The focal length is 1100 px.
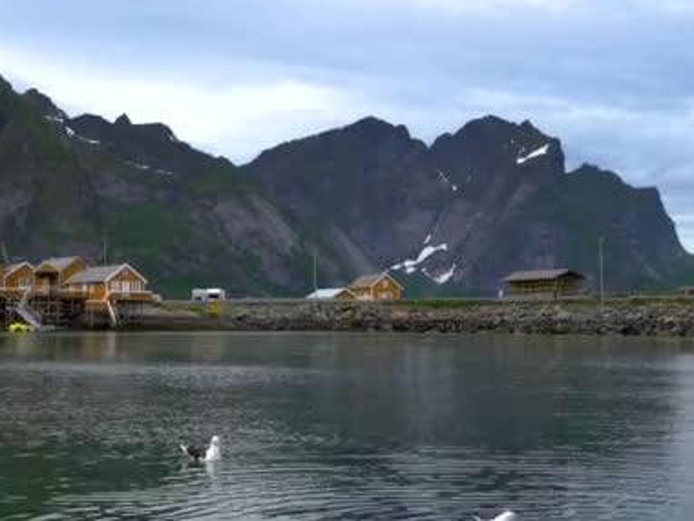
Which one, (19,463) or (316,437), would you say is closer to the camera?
(19,463)

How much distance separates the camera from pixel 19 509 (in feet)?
76.5

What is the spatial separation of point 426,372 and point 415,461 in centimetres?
3321

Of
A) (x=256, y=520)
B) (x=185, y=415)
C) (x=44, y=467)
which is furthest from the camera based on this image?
(x=185, y=415)

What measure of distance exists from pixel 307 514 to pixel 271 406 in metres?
21.0

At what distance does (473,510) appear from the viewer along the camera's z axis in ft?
78.3

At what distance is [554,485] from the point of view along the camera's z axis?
2726 cm

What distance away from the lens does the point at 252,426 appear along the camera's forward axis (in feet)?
123

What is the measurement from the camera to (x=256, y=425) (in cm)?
3812

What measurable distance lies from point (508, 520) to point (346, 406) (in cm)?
2307

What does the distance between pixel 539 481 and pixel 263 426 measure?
12.5m

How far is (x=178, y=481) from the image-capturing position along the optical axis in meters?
26.9

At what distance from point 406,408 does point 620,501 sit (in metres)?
18.9

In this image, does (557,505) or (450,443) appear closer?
(557,505)

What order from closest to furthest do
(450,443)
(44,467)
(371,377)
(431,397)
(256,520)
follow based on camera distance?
(256,520) → (44,467) → (450,443) → (431,397) → (371,377)

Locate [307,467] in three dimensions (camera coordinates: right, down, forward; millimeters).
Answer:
(-1050, 5507, 29289)

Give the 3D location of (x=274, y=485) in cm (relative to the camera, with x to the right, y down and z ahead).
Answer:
(-176, 546, 2667)

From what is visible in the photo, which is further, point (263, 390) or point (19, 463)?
point (263, 390)

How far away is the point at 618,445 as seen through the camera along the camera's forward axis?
34783 mm

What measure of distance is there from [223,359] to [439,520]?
53414mm

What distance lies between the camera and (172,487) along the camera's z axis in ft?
85.9

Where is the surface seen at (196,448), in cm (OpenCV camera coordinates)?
(-406, 507, 2946)

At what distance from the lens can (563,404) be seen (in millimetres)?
46375
